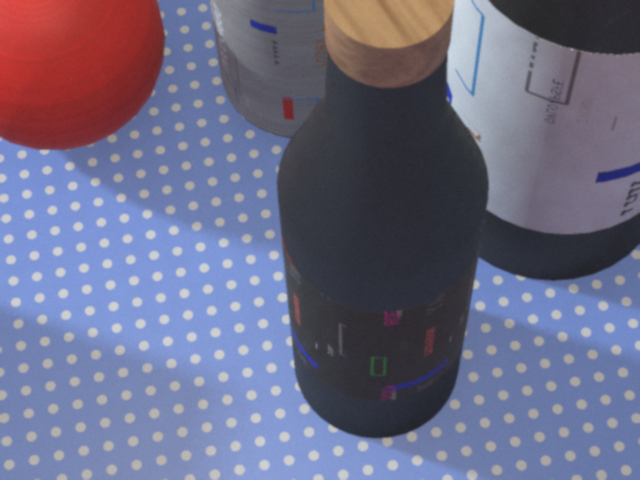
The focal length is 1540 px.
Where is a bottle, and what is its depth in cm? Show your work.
Location: (381, 221)
Edges: (280, 219), (484, 219)
Size in the image = 484 - 280 = 204 px
Physical size ~ 5.7 cm
Distance from the camera = focal length * physical size / size in the image = 1540 * 5.7 / 204 = 43.0 cm
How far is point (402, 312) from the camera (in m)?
0.44
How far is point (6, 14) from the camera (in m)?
0.54
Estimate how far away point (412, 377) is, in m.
0.49
